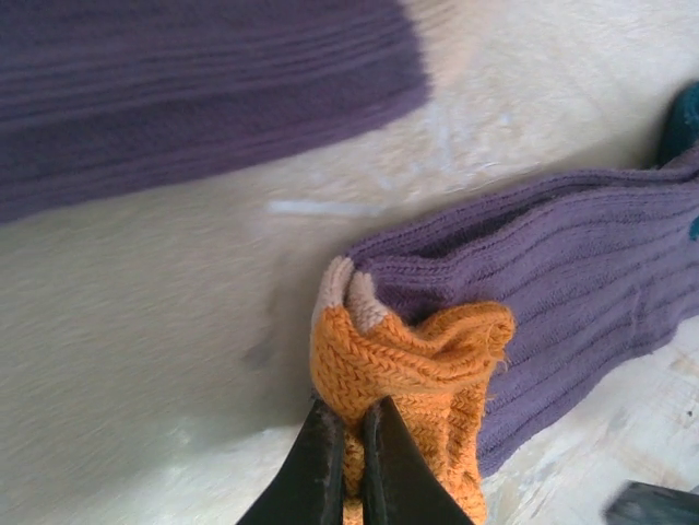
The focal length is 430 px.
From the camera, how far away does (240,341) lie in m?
0.08

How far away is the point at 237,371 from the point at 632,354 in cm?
15.1

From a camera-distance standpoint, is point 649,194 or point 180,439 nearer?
point 180,439

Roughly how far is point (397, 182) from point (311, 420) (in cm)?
4.9

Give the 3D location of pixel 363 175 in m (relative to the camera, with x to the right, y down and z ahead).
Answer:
(0.004, -0.016, 0.083)

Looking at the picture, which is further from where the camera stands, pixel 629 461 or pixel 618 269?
pixel 629 461

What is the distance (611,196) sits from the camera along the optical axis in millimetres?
112

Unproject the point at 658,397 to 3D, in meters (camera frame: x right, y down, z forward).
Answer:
(0.173, 0.076, 0.233)

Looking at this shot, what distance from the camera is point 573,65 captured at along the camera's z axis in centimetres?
10.2

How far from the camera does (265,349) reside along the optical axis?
0.09m

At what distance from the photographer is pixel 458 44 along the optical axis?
0.08 metres

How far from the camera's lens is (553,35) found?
3.74 inches

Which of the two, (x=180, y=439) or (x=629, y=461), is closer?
(x=180, y=439)

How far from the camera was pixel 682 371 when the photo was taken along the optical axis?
0.782ft

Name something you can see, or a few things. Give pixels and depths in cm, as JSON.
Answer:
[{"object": "orange cuff", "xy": [421, 356], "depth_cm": 8.0}]

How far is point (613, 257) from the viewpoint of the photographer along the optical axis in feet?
0.42

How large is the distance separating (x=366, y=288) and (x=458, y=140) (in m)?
0.04

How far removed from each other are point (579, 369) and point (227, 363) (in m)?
0.12
